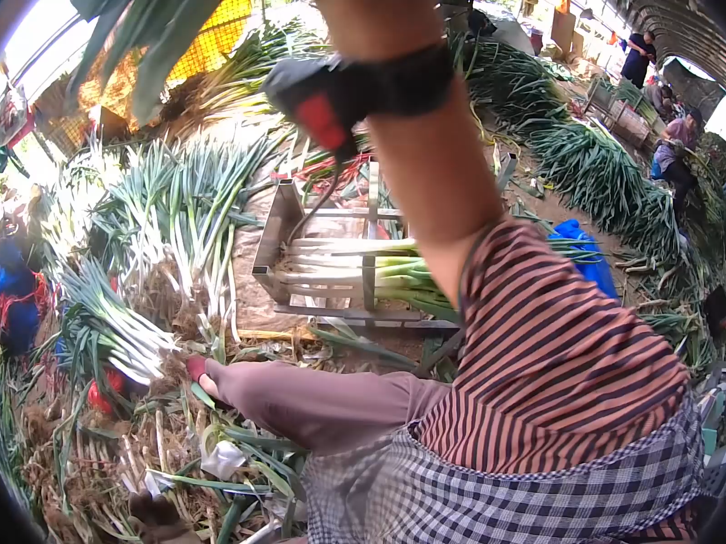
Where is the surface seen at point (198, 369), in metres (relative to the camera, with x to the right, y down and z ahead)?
(-0.541, 0.319, 0.756)

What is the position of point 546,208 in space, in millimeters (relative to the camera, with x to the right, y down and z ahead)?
(911, -314, 1140)

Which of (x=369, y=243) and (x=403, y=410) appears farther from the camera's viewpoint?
(x=369, y=243)

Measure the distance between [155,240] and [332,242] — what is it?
718 mm

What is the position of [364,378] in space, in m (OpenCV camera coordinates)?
(0.003, 0.190, 0.471)

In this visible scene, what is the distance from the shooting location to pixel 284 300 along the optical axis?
0.73m

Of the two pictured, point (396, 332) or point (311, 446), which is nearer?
point (311, 446)

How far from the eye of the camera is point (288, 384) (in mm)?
426

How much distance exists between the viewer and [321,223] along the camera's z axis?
1060mm

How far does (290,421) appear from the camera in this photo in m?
0.41

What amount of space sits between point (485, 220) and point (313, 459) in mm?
481

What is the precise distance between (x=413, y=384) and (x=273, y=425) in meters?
0.27

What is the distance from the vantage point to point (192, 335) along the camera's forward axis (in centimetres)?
83.7

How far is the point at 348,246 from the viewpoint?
77.0 centimetres

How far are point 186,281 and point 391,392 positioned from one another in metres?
0.84

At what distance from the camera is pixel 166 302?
88.1cm

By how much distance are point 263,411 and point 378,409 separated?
0.20 meters

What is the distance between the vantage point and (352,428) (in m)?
0.42

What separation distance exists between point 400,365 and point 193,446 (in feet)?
2.33

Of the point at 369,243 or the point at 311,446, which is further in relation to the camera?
the point at 369,243

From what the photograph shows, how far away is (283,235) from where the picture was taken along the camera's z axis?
794 mm
